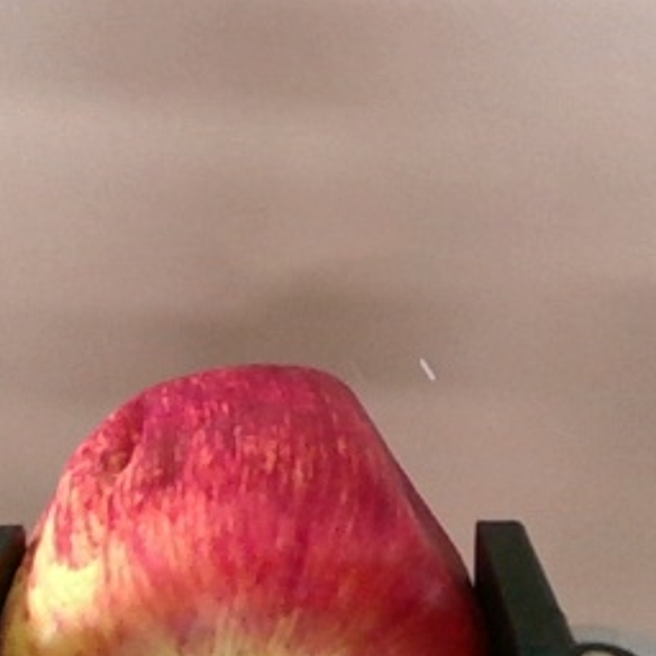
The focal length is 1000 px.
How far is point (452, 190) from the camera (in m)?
0.269
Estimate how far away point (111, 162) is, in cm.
26.4
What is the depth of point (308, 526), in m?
0.130
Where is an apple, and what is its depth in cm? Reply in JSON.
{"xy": [242, 611], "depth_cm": 12.4}
